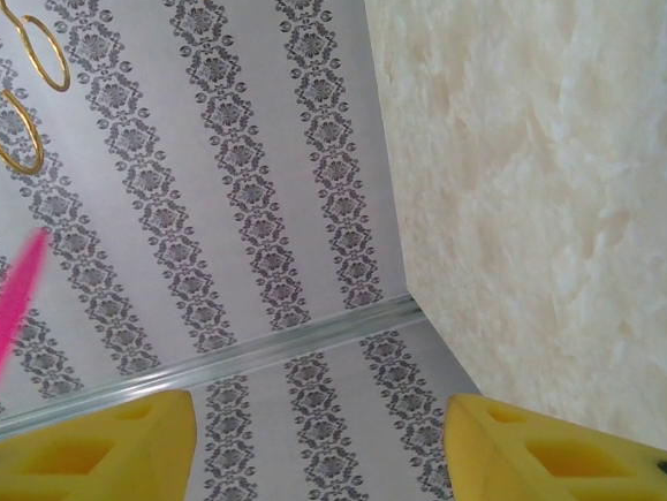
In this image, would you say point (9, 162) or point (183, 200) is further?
point (183, 200)

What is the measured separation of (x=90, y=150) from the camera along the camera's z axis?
1.965ft

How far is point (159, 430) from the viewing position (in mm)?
74

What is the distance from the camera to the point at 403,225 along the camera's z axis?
0.675 m

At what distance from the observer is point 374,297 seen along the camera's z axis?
0.804 metres

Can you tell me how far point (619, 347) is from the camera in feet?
0.926

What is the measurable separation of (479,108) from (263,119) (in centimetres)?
35.2

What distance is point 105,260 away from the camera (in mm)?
671

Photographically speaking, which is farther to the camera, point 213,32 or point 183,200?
point 183,200

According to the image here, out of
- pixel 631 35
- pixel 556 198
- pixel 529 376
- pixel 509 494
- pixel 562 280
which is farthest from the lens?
pixel 529 376

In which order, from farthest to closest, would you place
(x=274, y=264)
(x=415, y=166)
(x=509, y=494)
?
(x=274, y=264)
(x=415, y=166)
(x=509, y=494)

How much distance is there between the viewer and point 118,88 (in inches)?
22.58

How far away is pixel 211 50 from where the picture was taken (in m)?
0.578

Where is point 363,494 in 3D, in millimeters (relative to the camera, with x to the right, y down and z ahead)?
(36, 296, 548)

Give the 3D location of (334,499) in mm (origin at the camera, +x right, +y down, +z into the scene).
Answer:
(1, 303, 550)

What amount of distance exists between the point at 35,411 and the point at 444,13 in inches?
33.82

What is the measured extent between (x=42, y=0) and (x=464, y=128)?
0.509 metres

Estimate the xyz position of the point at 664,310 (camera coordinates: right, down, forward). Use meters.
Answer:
(0.171, 0.031, 0.239)

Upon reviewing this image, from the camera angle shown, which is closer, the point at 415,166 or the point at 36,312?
the point at 415,166

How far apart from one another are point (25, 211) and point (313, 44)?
1.516 ft

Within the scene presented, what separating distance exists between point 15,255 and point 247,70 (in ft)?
1.410

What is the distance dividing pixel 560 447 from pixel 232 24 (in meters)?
0.614

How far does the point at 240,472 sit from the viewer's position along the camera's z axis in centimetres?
60.4
